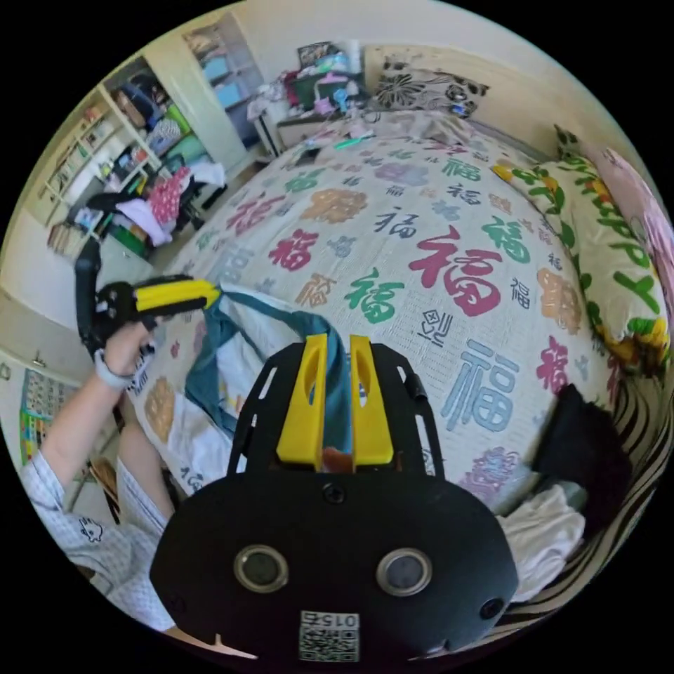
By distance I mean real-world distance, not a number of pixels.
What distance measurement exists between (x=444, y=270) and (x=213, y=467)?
2.064 feet

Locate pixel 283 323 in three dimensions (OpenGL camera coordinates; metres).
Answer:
(-0.098, 0.033, -0.368)

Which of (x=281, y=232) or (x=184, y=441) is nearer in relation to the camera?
(x=184, y=441)

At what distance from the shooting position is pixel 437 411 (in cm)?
27.9

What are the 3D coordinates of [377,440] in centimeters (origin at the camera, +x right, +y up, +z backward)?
(1.5, -3.5, -6.3)

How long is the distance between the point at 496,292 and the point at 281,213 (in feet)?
1.920

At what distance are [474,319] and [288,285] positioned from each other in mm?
375

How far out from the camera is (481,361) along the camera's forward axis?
284 millimetres

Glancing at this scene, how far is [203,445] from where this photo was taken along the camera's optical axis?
1.120 feet

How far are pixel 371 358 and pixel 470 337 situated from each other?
0.298 m

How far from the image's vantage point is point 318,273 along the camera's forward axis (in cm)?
39.9

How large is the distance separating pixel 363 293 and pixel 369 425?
12.63 inches

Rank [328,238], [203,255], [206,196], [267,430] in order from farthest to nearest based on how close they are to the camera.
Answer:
[206,196], [203,255], [328,238], [267,430]

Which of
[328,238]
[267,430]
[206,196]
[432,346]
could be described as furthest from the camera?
[206,196]

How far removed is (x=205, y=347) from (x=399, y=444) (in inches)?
18.33

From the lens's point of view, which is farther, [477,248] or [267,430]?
[477,248]

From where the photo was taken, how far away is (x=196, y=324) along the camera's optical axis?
0.438 m

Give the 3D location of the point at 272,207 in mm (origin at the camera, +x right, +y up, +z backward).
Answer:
(-194, 416, -518)

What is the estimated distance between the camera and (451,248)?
13.97 inches

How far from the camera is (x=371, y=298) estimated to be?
1.164 ft

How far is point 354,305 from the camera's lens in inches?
14.09

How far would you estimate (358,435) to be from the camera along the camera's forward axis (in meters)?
0.064

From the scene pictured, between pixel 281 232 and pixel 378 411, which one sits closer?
pixel 378 411
